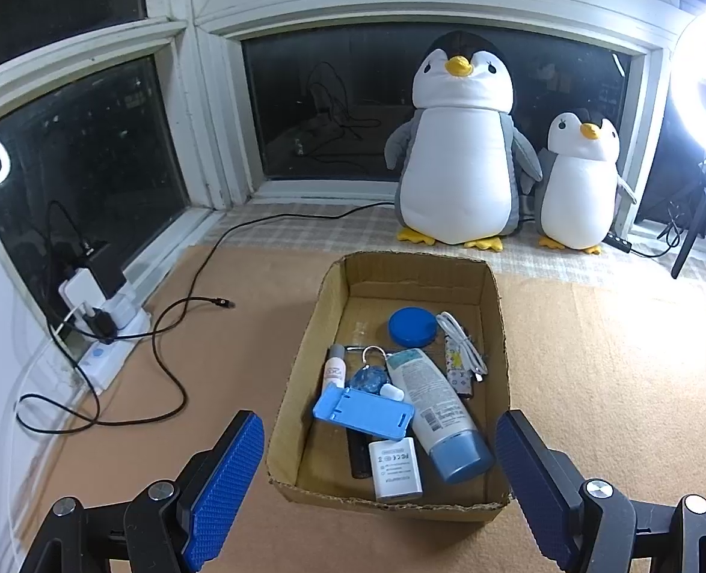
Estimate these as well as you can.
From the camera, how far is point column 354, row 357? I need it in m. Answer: Approximately 0.362 m.
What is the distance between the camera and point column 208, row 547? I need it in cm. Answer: About 6.5 cm.
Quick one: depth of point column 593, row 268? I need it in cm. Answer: Depth: 44.9 cm.
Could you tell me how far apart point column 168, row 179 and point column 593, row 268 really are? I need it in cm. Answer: Looks like 69.9 cm.
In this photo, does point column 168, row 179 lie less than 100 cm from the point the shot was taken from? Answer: yes
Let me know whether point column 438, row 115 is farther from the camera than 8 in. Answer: yes
